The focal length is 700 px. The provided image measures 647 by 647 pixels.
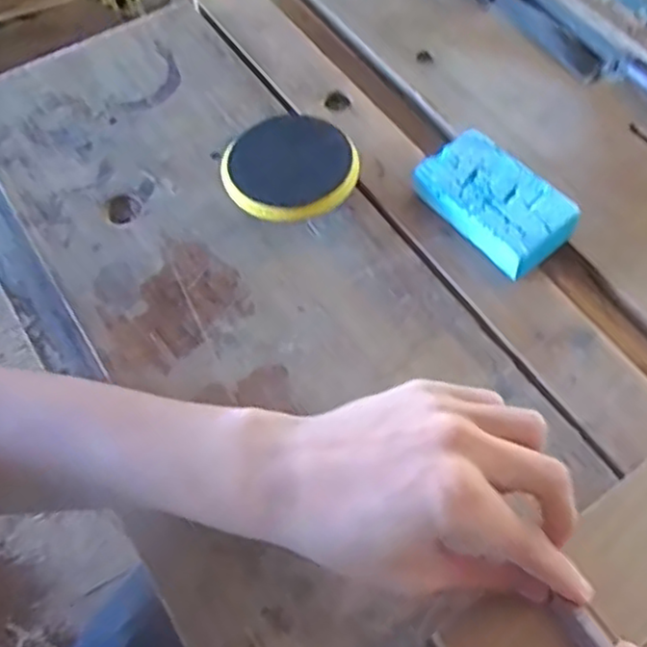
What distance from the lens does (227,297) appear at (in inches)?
17.96

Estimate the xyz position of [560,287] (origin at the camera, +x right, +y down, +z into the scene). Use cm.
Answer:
(16.2, -2.5, 45.7)

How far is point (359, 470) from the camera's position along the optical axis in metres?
0.301

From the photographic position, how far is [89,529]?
52.26 inches

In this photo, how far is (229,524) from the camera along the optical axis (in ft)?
1.037

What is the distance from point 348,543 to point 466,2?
1.547ft

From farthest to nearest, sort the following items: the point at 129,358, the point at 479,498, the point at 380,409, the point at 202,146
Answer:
1. the point at 202,146
2. the point at 129,358
3. the point at 380,409
4. the point at 479,498

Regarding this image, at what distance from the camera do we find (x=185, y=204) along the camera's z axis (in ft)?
1.610

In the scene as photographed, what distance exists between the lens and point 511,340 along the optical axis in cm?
42.7

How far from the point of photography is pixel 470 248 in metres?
0.460

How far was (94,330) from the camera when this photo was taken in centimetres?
44.9

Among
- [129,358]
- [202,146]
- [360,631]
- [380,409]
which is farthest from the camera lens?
[202,146]

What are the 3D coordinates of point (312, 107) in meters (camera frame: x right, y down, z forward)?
(-0.007, -0.168, 0.528)

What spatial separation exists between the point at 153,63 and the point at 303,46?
0.401ft

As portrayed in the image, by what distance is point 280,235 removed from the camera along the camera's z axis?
0.468m

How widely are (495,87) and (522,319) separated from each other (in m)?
0.217

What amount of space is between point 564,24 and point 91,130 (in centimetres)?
39.5

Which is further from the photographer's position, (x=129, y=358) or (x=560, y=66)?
(x=560, y=66)

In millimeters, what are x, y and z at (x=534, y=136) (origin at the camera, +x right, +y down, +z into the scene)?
(165, -146, 517)

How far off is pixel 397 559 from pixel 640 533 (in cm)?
13.1

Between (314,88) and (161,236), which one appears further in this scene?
(314,88)

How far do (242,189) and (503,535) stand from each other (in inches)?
10.55

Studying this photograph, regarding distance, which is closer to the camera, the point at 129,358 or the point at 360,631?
the point at 360,631
